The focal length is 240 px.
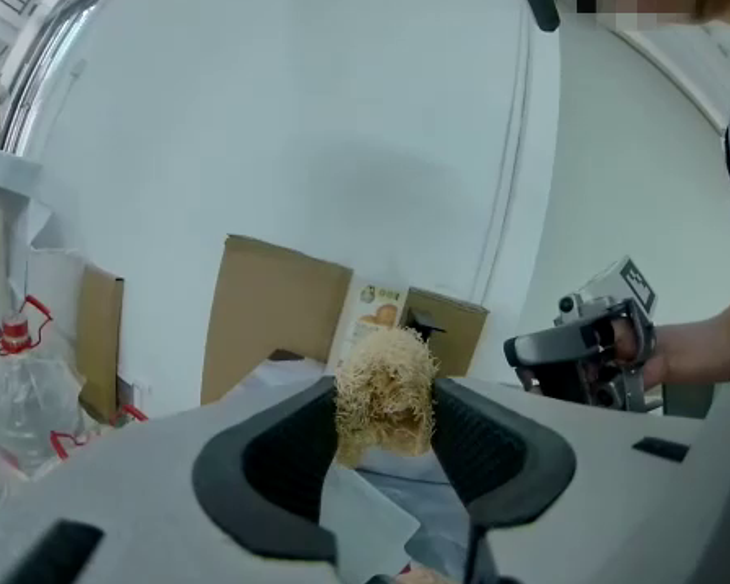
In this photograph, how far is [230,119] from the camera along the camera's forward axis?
1.683 ft

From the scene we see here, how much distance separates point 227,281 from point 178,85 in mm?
656

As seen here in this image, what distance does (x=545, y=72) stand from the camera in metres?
0.418

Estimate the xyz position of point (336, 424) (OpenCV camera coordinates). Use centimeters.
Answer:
(-1.4, 6.2, 11.0)

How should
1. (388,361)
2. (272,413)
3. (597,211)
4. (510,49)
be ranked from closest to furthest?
(272,413) < (388,361) < (510,49) < (597,211)

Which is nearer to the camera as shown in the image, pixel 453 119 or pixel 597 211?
pixel 453 119

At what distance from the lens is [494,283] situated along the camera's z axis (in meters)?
0.513

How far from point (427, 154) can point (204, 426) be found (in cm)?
60.0

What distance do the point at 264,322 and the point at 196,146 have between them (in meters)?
0.510

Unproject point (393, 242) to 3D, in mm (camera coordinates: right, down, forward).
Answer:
(63, -110, 531)

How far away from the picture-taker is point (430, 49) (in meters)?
0.460

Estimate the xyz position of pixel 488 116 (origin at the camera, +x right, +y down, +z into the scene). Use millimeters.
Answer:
(309, -437, 479)

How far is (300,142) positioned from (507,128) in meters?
0.525

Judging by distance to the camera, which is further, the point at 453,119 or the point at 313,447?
the point at 453,119

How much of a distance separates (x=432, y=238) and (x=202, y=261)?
56.4 cm

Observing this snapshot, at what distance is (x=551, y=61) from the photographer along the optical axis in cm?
40.7

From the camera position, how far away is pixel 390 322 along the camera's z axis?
16.44 inches

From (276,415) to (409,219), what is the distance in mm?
507

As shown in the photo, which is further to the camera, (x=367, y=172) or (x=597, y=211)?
(x=597, y=211)

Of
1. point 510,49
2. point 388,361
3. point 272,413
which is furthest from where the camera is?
point 510,49

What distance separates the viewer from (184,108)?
51.4cm

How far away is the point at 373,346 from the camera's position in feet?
0.368

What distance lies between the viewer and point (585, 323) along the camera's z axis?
0.170 metres
